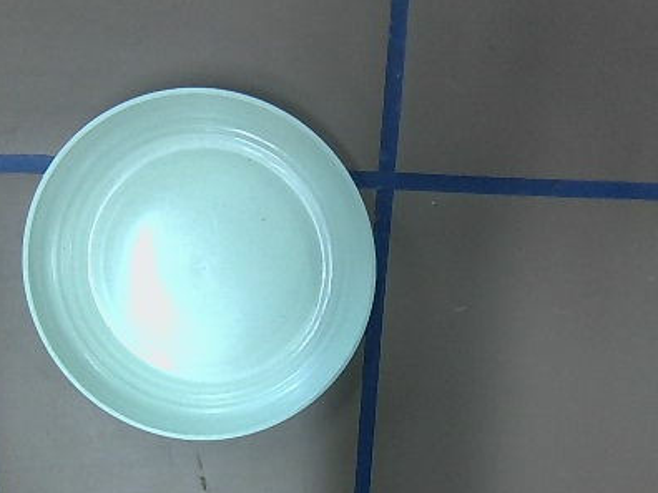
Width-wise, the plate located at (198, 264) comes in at 19.6 centimetres.
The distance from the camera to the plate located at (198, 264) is 45.2 centimetres.
